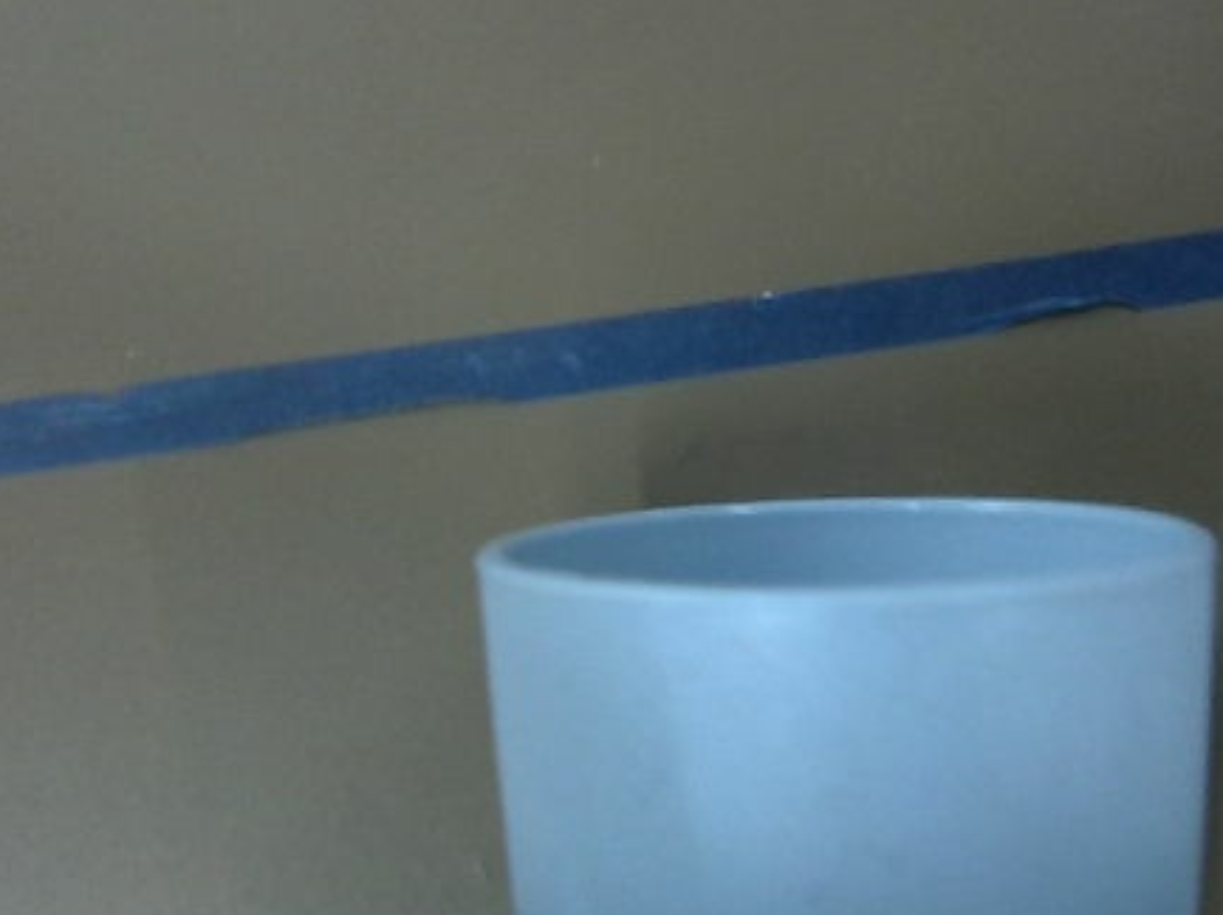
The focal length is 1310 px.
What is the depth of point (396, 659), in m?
0.177
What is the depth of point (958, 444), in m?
0.185
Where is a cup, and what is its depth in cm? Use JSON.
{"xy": [854, 766], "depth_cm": 11.9}
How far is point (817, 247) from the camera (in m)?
0.184
